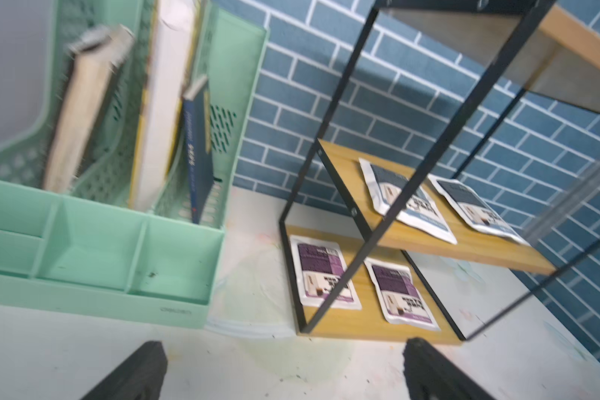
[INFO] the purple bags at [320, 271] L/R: Right
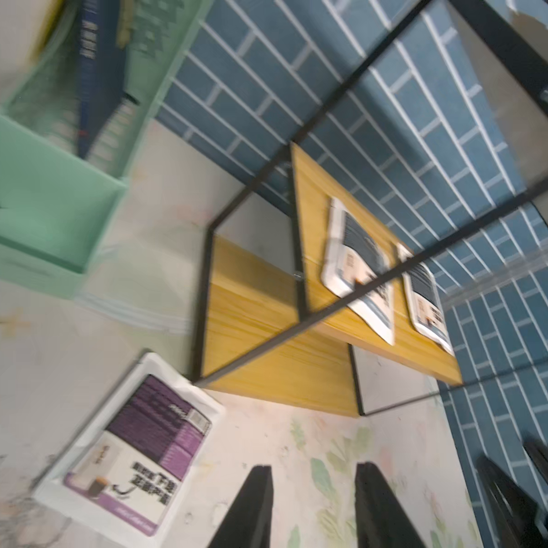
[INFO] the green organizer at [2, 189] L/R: Left
